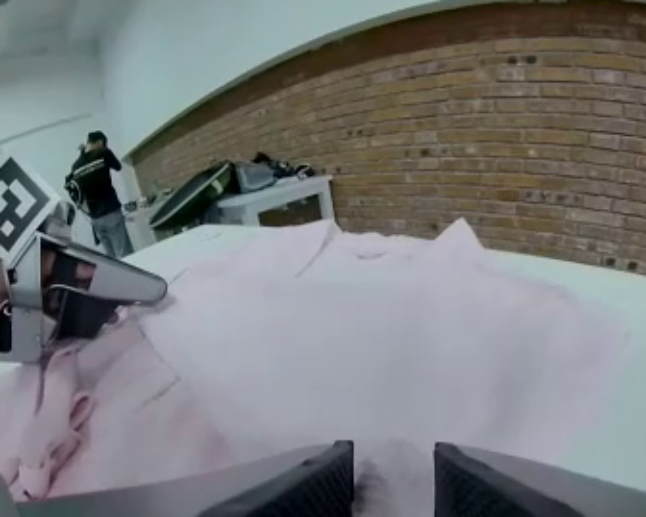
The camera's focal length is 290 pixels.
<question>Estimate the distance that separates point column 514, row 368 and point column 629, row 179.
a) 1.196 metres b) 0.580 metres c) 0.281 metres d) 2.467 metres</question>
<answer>a</answer>
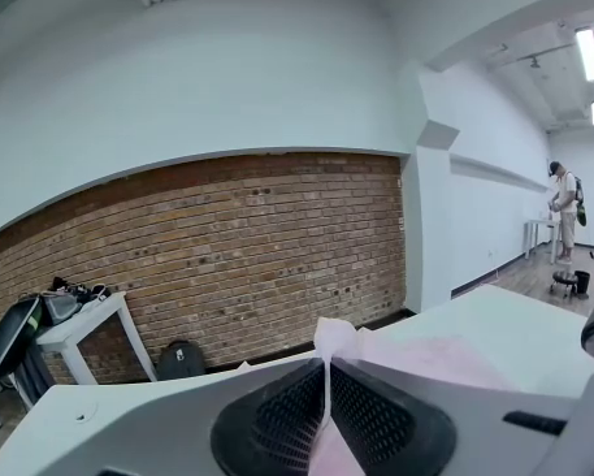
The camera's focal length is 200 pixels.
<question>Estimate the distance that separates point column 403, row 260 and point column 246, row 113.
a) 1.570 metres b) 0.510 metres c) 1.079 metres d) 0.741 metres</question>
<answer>a</answer>
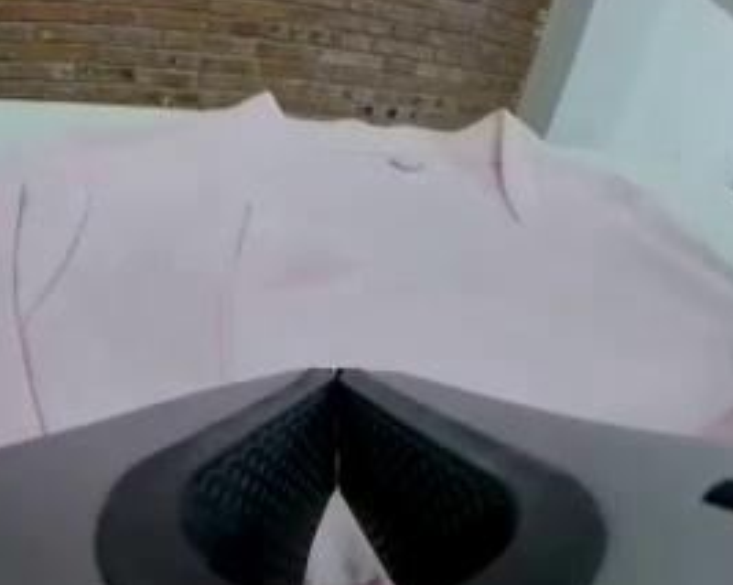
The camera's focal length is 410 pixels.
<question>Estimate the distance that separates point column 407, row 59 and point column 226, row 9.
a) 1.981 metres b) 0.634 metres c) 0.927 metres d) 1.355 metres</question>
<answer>b</answer>
